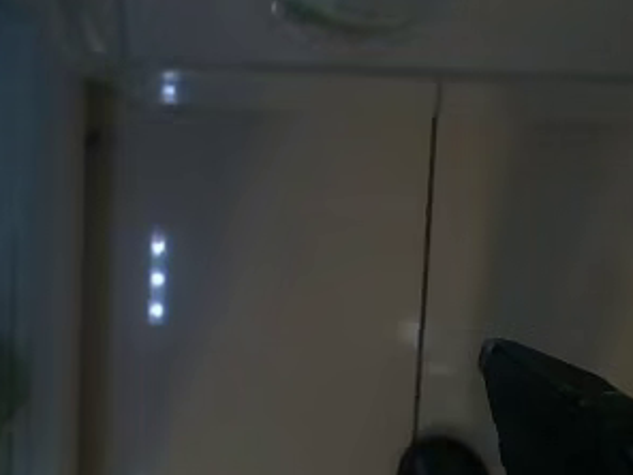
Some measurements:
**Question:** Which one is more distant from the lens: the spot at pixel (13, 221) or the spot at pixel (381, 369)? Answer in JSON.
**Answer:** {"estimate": "spot at pixel (381, 369)"}

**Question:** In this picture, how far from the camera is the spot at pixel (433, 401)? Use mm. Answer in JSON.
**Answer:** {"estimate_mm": 653}

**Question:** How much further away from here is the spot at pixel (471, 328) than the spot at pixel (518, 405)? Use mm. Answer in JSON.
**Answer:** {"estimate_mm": 548}

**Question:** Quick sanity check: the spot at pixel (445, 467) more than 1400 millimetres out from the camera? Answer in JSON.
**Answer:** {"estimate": false}

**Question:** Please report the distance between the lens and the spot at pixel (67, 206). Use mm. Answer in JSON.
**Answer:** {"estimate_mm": 578}

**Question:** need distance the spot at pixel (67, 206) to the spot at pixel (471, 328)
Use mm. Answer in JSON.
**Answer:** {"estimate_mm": 307}

